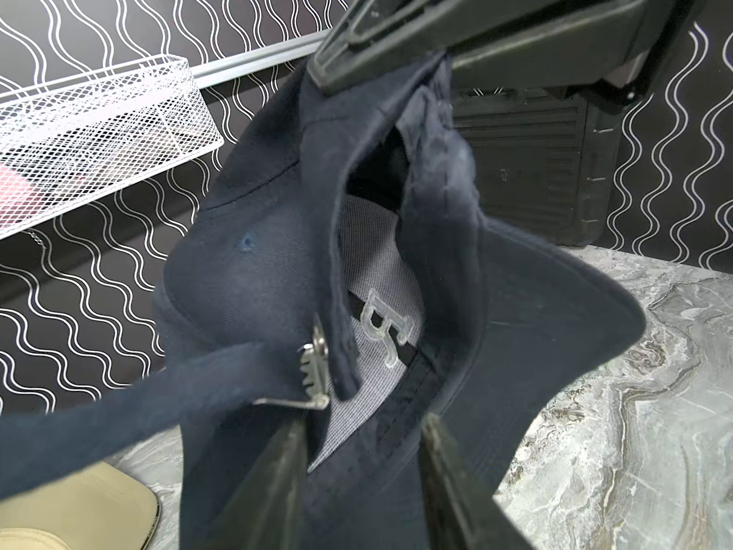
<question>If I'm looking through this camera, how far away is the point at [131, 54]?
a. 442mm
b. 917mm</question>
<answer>a. 442mm</answer>
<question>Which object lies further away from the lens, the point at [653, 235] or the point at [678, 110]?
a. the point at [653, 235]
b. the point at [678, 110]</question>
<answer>a. the point at [653, 235]</answer>
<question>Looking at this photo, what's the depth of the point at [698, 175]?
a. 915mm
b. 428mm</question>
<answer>b. 428mm</answer>
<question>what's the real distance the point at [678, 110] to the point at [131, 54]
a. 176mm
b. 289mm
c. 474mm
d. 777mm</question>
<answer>d. 777mm</answer>
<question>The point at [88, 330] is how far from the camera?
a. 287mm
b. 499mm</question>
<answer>b. 499mm</answer>
